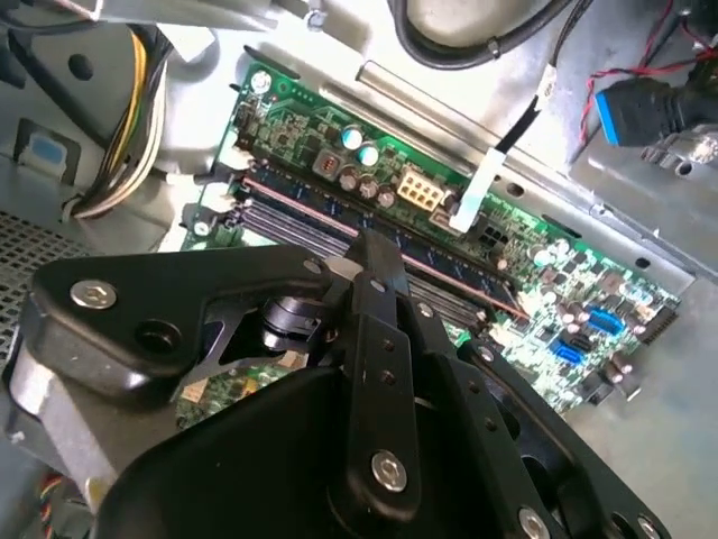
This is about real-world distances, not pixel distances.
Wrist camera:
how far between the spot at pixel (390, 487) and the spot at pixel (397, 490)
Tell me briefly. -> They're about 0.1 cm apart.
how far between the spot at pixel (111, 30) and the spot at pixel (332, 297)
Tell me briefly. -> They're about 15.6 cm apart.
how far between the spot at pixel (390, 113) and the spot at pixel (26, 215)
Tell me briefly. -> They're about 15.8 cm apart.
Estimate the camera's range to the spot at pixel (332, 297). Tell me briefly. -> Maybe 11.4 cm.
